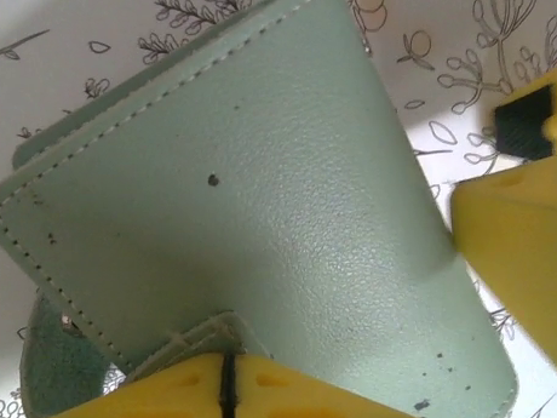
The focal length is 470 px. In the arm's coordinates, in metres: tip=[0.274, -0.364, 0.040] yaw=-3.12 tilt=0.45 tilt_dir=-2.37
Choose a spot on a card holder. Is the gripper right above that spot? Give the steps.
Card holder: pixel (240, 194)
Spot straight below the gripper: (192, 328)
Error right in the picture: about 0.001 m
Error up in the picture: about 0.038 m
Picture right, in the arm's axes = (cos(yaw), sin(yaw)) = (cos(-3.12), sin(-3.12)) = (-1.000, -0.022)
Picture up, in the arm's axes = (-sin(yaw), cos(yaw)) = (0.022, -1.000)
Move = error right * picture right + error up * picture up = 0.001 * (-1.000, -0.022) + 0.038 * (0.022, -1.000) = (0.000, -0.038) m
Goal = tip + move = (0.274, -0.364) + (0.000, -0.038) = (0.274, -0.402) m
Length of the move = sqrt(0.000^2 + (-0.038)^2) = 0.038 m
Lined up (within 0.02 m)? 0.038 >= 0.02, so no
